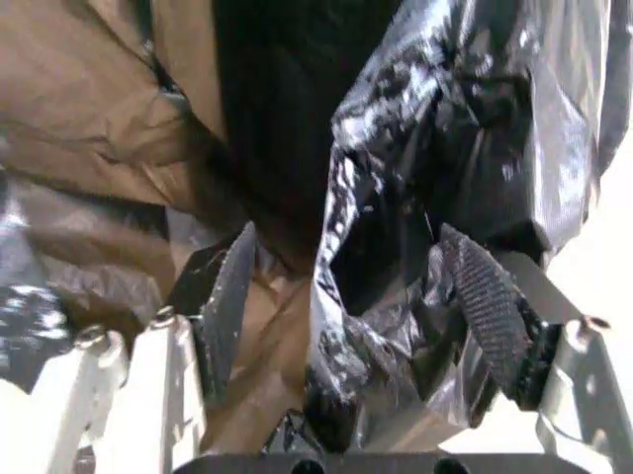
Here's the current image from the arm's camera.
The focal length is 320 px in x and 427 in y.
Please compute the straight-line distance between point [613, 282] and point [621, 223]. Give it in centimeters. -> 5.4 cm
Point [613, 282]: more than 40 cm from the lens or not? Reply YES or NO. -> NO
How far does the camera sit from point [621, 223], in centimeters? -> 25.4 cm
